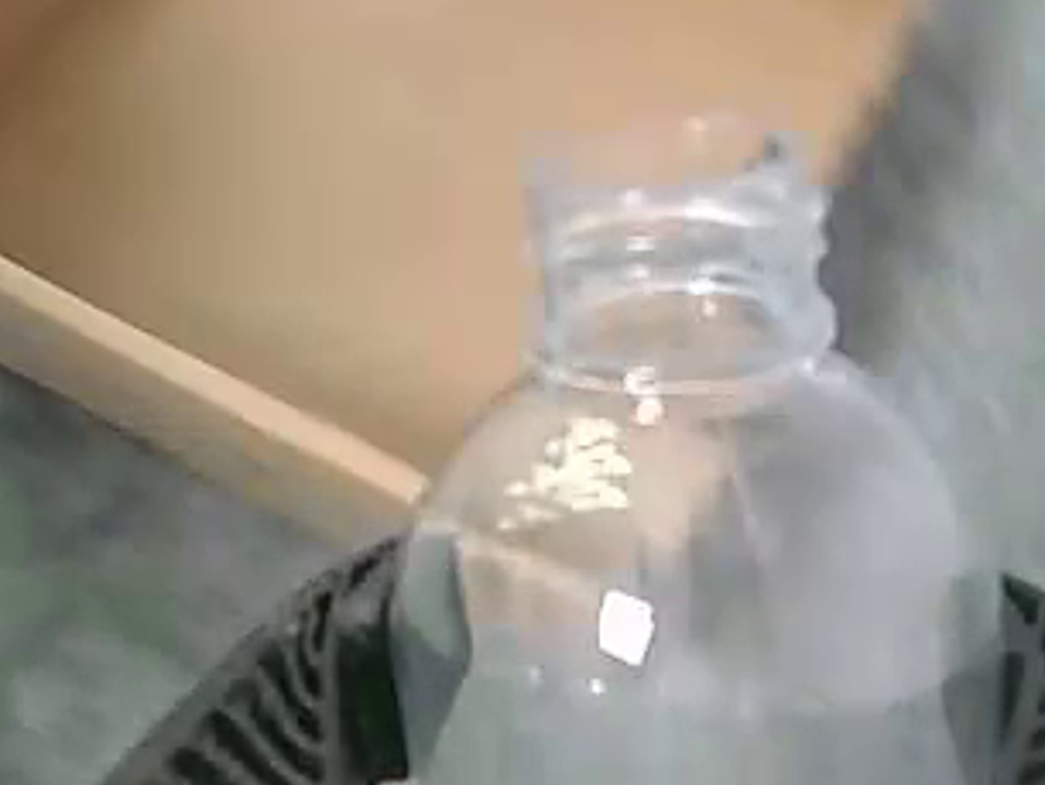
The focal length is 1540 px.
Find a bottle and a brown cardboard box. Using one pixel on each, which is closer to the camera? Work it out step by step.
Bottle: pixel (700, 649), depth: about 10.7 cm
Brown cardboard box: pixel (176, 159), depth: about 30.7 cm
Depths: 10.7 < 30.7
Closer: bottle
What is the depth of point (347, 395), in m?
0.289
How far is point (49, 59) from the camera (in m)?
0.312
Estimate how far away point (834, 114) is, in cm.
32.0
